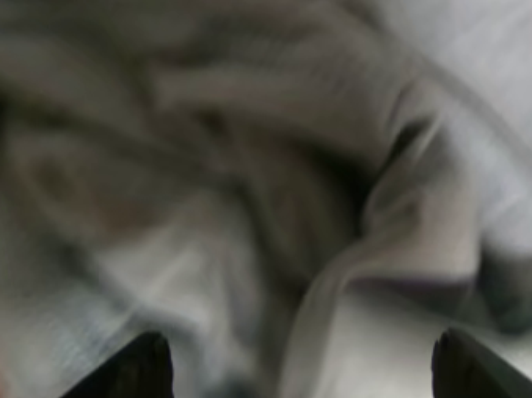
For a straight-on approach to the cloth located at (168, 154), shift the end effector 33mm to the left and 22mm up.
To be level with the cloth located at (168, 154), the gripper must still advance 44mm.
